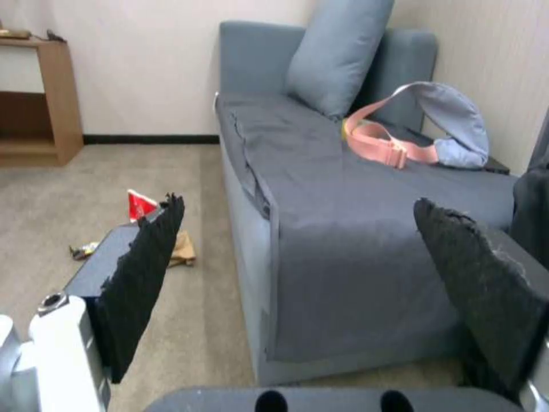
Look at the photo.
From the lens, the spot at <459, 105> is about 82.1 cm away.
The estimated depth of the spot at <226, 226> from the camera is 111.6 cm.
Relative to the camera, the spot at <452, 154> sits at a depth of 77.8 cm.
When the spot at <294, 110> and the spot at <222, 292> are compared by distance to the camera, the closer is the spot at <222, 292>.
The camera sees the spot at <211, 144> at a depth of 189.3 cm.
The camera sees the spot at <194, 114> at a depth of 181.4 cm.
